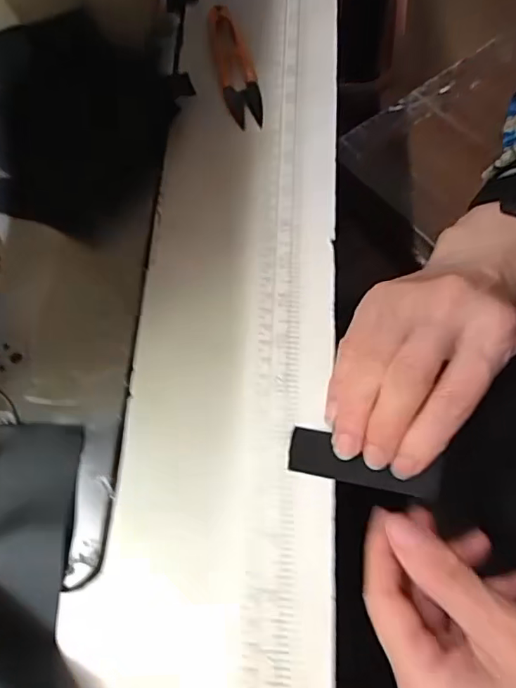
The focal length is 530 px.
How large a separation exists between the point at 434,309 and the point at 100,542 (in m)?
0.20

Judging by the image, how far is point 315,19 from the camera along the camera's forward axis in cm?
39.1

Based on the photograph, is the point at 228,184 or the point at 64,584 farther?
the point at 228,184

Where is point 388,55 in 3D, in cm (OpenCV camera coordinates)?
(20.6, -47.9, 93.5)

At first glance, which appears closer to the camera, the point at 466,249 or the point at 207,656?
the point at 207,656

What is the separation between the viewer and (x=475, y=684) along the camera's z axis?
202mm

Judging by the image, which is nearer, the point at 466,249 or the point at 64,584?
the point at 64,584

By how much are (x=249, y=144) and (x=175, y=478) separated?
8.56 inches

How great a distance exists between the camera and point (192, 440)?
0.27 m

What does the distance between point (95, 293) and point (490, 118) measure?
1.984 feet

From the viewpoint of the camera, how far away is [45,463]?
0.852 feet

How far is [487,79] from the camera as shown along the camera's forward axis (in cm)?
72.2

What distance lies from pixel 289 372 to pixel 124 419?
9.3 cm

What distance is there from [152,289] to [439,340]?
157 mm

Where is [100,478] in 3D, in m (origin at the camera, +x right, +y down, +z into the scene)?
(-0.084, 0.070, 0.262)

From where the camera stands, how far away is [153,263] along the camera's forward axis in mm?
311

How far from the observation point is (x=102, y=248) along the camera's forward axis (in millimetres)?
318

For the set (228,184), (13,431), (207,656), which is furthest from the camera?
(228,184)

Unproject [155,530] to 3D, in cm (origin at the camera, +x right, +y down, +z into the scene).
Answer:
(-5.3, 9.3, 25.2)

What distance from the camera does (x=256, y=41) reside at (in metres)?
0.38

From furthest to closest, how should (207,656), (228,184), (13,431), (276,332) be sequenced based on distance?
1. (228,184)
2. (276,332)
3. (13,431)
4. (207,656)

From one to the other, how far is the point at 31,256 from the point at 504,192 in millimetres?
279

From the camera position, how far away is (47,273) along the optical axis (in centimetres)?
30.5
